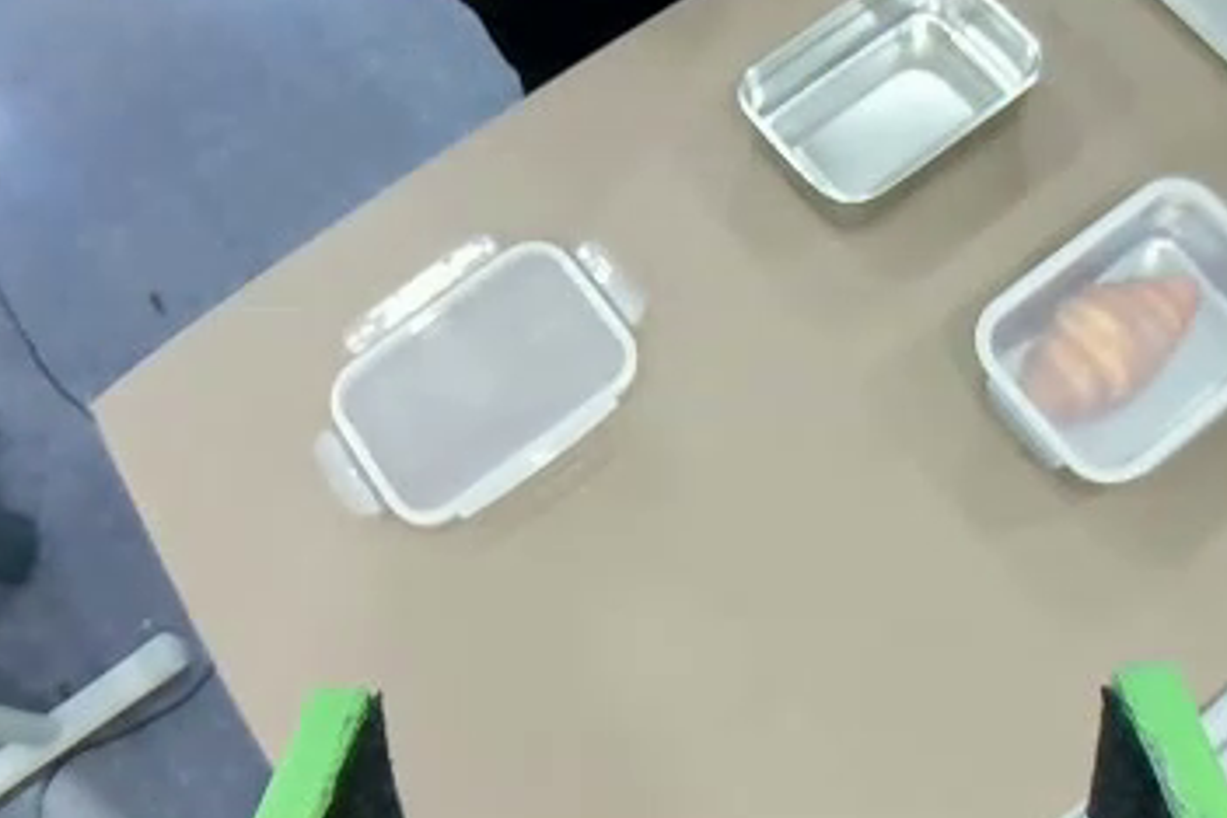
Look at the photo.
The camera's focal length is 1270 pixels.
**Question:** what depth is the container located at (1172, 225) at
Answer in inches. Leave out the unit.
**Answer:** 30.8

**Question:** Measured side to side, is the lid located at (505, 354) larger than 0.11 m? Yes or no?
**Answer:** yes

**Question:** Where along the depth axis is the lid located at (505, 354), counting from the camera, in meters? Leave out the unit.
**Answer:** 0.806

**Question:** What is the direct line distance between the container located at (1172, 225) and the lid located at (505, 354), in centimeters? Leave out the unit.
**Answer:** 43.7

